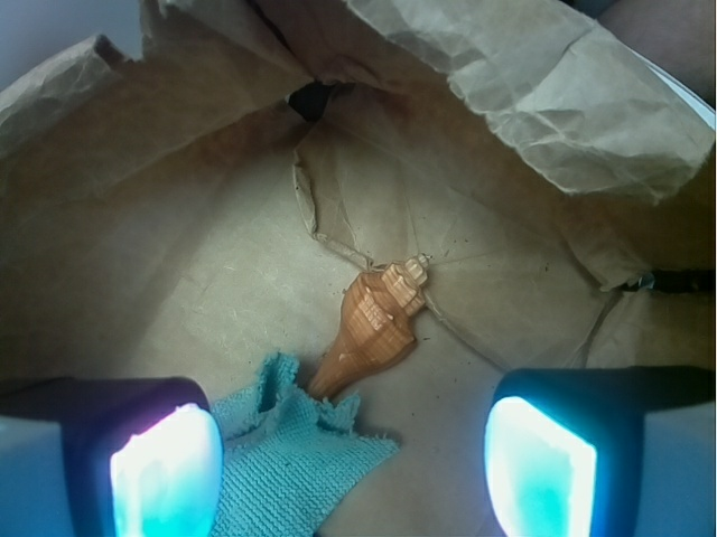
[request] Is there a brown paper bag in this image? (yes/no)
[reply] yes
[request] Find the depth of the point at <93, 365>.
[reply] 5.9 inches
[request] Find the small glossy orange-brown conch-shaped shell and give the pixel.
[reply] <379, 326>
